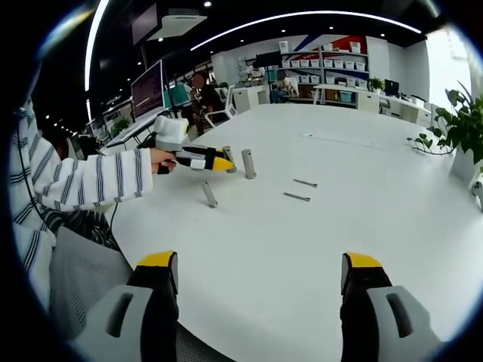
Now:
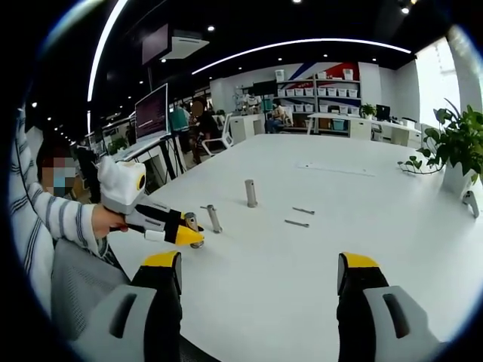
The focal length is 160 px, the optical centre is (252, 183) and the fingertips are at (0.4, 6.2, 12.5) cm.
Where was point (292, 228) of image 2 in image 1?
[292, 202]
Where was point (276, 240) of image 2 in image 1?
[274, 215]
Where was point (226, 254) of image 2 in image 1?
[221, 230]
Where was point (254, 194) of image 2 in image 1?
[252, 165]
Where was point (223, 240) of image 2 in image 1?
[219, 215]
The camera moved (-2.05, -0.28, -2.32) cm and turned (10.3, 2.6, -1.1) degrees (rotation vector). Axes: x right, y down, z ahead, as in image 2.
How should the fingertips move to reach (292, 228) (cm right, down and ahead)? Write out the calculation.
Same point in image 1: (292, 202)
Lens distortion: small
Corrected for the turn = (292, 202) rotated by (-10.3, -2.6, 1.1) degrees = (285, 233)
Parallax in x = 285 - 292 = -7 px, too small to triangulate
Depth ≈ 29.5 cm
Right of the camera ≈ 7.7 cm
Down from the camera ≈ 8.7 cm
From the fingertips = (right, down, depth) - fingertips = (7.7, 8.7, 29.5) - (0.4, 6.2, 12.5) = (7.3, 2.5, 17.0) cm
If I closed now, would that point be between the fingertips? no
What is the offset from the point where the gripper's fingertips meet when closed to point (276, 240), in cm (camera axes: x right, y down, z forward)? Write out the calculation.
Same point in image 1: (274, 215)
Lens distortion: small
Corrected for the turn = (274, 215) rotated by (-10.3, -2.6, 1.1) degrees = (267, 246)
Parallax in x = 267 - 276 = -9 px, too small to triangulate
Depth ≈ 27.5 cm
Right of the camera ≈ 4.3 cm
Down from the camera ≈ 10.2 cm
From the fingertips = (right, down, depth) - fingertips = (4.3, 10.2, 27.5) - (0.4, 6.2, 12.5) = (3.9, 4.0, 15.0) cm
If I closed now, would that point be between the fingertips? no
